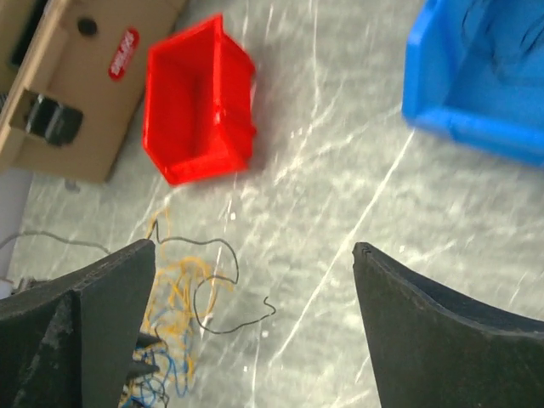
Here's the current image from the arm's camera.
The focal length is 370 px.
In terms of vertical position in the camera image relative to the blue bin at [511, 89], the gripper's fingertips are further down.
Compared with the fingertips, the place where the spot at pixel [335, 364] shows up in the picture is lower.
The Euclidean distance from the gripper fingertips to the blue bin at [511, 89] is 12.0 inches.
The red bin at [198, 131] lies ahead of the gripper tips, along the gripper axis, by 12.8 inches.
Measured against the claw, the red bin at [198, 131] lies left.
